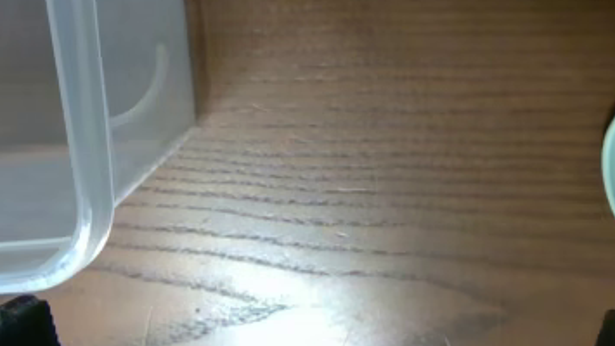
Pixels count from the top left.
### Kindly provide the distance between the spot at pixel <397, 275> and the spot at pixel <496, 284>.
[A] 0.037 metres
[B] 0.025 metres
A

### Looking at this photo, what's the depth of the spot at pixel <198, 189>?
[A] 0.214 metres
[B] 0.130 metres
A

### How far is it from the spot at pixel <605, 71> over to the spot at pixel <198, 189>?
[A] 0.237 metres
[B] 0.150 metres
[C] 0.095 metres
B

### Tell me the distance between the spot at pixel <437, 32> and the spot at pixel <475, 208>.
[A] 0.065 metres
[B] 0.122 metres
A

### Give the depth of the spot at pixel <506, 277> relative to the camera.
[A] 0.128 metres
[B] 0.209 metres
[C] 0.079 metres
B

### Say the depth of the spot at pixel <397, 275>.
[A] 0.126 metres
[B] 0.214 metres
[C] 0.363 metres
B

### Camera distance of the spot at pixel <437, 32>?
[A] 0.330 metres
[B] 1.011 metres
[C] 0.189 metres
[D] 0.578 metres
C

